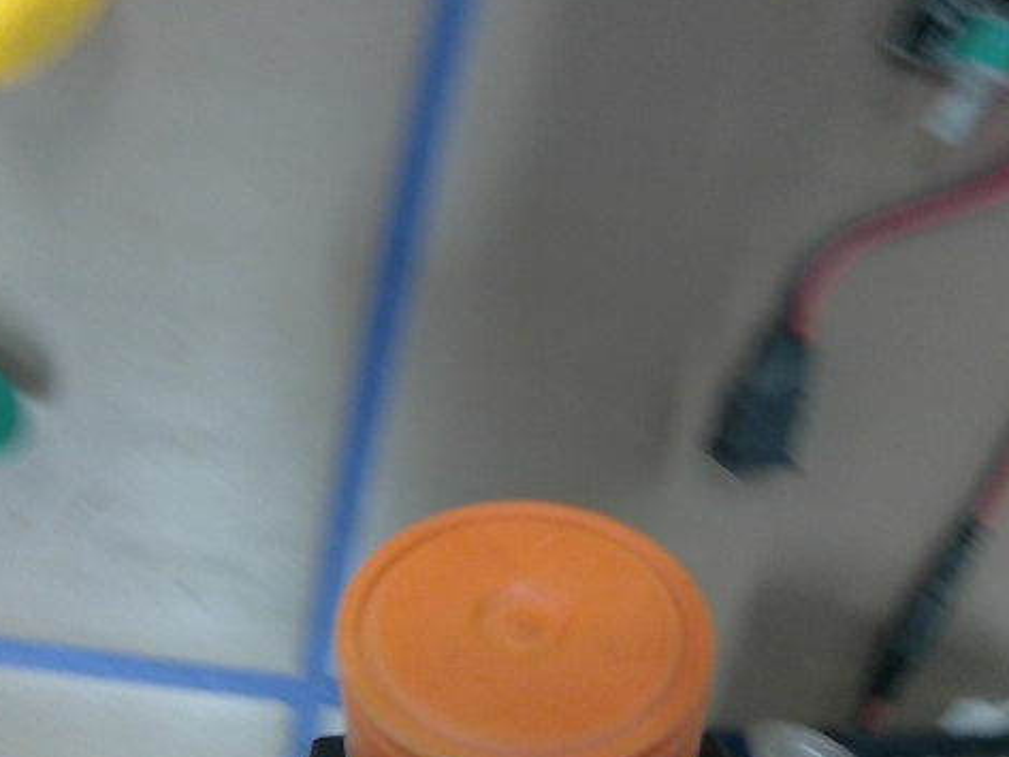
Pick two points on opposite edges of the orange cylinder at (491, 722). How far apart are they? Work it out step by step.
Real size ≈ 3.9 cm
Endpoints: (348, 722), (702, 722)
Apparent size = 702 - 348 = 354 px
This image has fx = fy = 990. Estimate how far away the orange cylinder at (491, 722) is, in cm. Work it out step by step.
Depth = focal length × real size / apparent size = 990 × 3.9 / 354 = 10.9 cm
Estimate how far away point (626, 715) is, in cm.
10.5
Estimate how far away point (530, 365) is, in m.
0.260
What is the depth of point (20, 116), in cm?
23.4
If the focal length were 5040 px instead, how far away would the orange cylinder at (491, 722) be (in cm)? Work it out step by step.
Depth = focal length × real size / apparent size = 5040 × 3.9 / 354 = 55.5 cm
